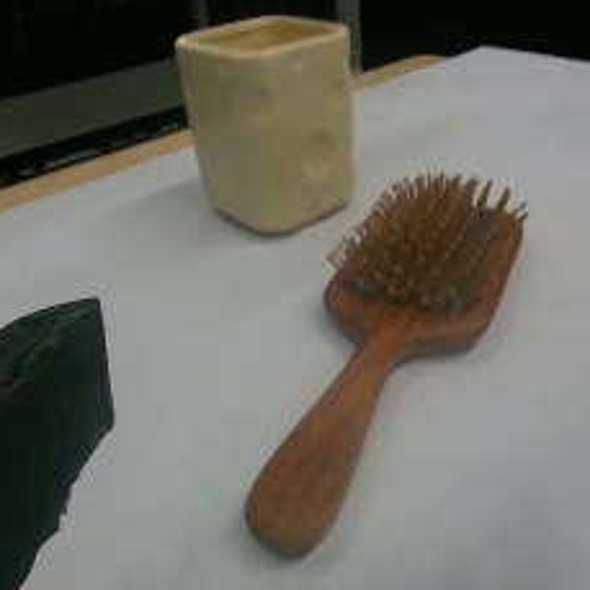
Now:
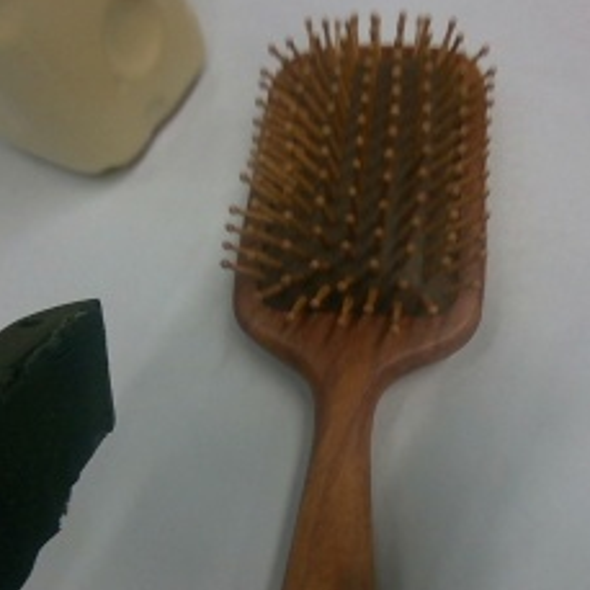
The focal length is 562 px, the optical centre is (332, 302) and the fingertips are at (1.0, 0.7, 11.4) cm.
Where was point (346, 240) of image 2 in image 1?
[406, 264]
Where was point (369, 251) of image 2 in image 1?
[421, 273]
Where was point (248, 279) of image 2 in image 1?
[340, 275]
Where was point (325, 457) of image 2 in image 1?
[346, 374]
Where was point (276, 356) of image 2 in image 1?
[339, 328]
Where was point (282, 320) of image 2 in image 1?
[352, 300]
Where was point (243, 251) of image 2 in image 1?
[343, 259]
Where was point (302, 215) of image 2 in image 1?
[384, 248]
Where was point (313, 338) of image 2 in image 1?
[370, 310]
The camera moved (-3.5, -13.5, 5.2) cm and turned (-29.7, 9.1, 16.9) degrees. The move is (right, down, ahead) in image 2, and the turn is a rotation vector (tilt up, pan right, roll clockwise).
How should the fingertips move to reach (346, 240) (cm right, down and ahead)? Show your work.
Same point in image 1: (406, 264)
Lens distortion: small
Corrected for the turn = (406, 264) rotated by (29.7, -9.1, -16.9) degrees = (255, -76)
Disparity in y = -76 − 240 = -316 px
Pixels from centre = -76 − 302 = -378 px
Depth = (focal length × move down − pixels from centre × move ahead) ÷ disparity = (562 × (-13.5) − (-378) × 5.2) ÷ (-316) = (-7587 − (-1965.6)) ÷ (-316) = -5621.4 ÷ (-316) = 17.8 cm
Right of the camera = (x − centre x) × depth ÷ focal length = (346 − 332) × 17.8 ÷ 562 = 0.4 cm
Down from the camera = (y − centre y) × depth ÷ focal length = (240 − 302) × 17.8 ÷ 562 = -2.0 cm
From the fingertips = (right, down, depth) − fingertips = (0.4, -2.0, 17.8) − (1.0, 0.7, 11.4) = (-0.6, -2.7, 6.4) cm
Between the fingers? no
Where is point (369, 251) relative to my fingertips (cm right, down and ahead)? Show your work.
Same point in image 1: (421, 273)
Lens distortion: small
Corrected for the turn = (421, 273) rotated by (29.7, -9.1, -16.9) degrees = (275, -69)
Disparity in y = -69 − 251 = -320 px
Pixels from centre = -69 − 302 = -371 px
Depth = (focal length × move down − pixels from centre × move ahead) ÷ disparity = (562 × (-13.5) − (-371) × 5.2) ÷ (-320) = (-7587 − (-1929.2)) ÷ (-320) = -5657.8 ÷ (-320) = 17.7 cm
Right of the camera = (x − centre x) × depth ÷ focal length = (369 − 332) × 17.7 ÷ 562 = 1.2 cm
Down from the camera = (y − centre y) × depth ÷ focal length = (251 − 302) × 17.7 ÷ 562 = -1.6 cm
From the fingertips = (right, down, depth) − fingertips = (1.2, -1.6, 17.7) − (1.0, 0.7, 11.4) = (0.2, -2.3, 6.3) cm
Between the fingers? no
